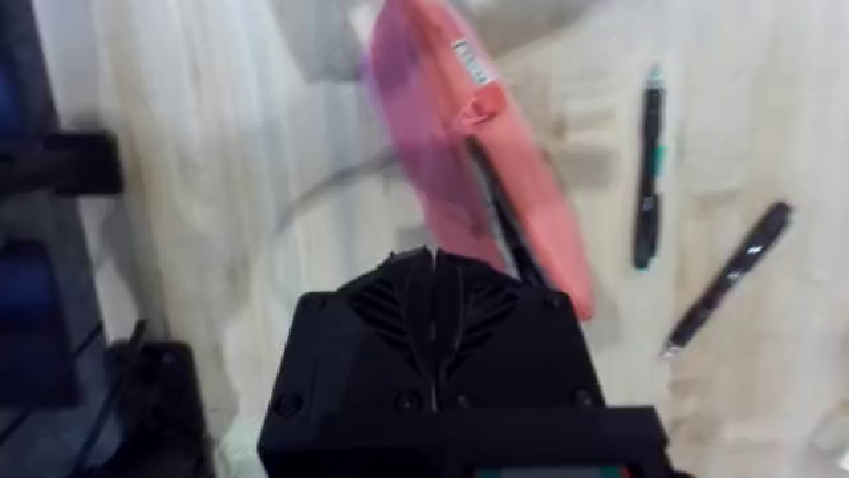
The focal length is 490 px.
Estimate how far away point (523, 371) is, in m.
0.138
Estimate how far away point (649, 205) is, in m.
0.347
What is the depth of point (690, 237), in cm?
35.6
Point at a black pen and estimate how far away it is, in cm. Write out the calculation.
Pixel: (771, 226)
Edge pixels: (667, 356), (787, 206)
Size in the image = √((787 − 667)² + (356 − 206)²) = 192 px
Actual size ≈ 13.8 cm
Depth = focal length × actual size ÷ size in the image = 490 × 13.8 ÷ 192 = 35.2 cm
